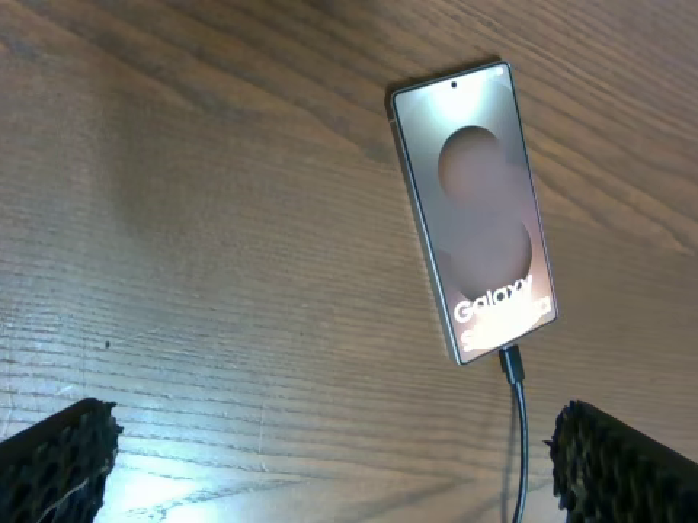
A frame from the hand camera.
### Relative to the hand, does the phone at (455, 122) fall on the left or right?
right

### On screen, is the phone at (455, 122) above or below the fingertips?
above

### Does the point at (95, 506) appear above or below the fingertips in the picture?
below

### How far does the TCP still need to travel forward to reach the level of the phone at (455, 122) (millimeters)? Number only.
192

